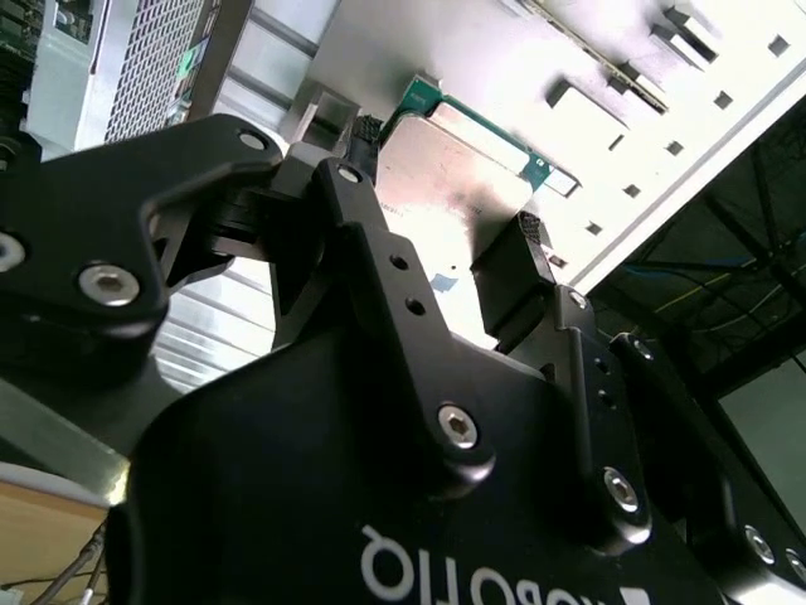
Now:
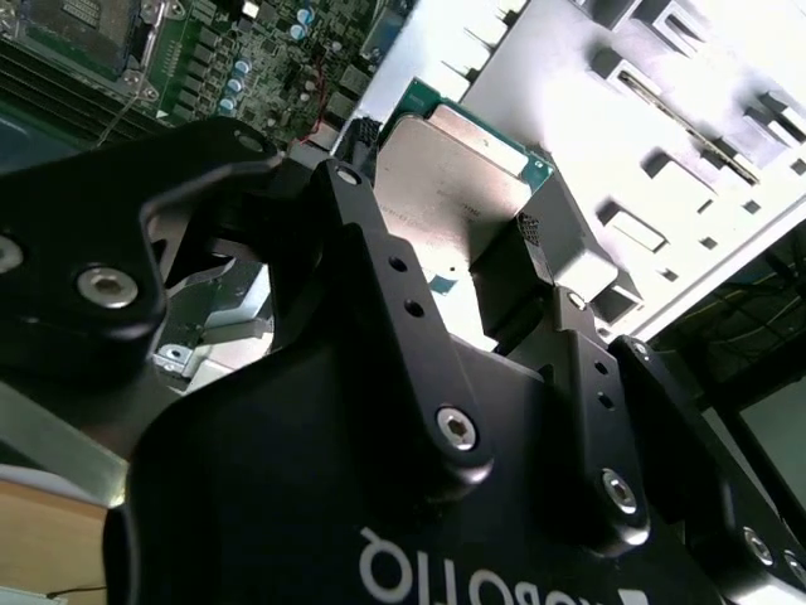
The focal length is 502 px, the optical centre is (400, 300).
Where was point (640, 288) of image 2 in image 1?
[561, 242]
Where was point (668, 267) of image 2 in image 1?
[589, 218]
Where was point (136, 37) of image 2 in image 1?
out of view
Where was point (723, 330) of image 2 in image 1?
[704, 318]
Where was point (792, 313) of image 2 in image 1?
[775, 300]
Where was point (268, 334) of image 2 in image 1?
hidden
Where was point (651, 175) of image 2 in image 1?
[552, 105]
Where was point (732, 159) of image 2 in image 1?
[635, 82]
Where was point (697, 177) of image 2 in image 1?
[605, 108]
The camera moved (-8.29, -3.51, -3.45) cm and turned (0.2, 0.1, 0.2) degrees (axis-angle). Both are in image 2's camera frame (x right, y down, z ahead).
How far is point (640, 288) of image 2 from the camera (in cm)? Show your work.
Same point in image 1: (561, 242)
Lens distortion: small
With the camera's turn undone = (561, 242) rotated by (-0.2, -0.1, -0.2) degrees = (560, 243)
Disparity in x = 560 - 640 = -80 px
Pixels from centre = 560 - 400 = 160 px
Depth = (focal length * move right - pixels from centre * move ahead) / disparity = (502 * (-8.29) - 160 * (-3.45)) / (-80) = (-4161.58 - (-552)) / (-80) = -3609.58 / (-80) = 45.1 cm
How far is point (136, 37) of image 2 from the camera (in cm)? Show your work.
Same point in image 1: out of view, so can't triangulate
Depth by eye: about 29.2 cm
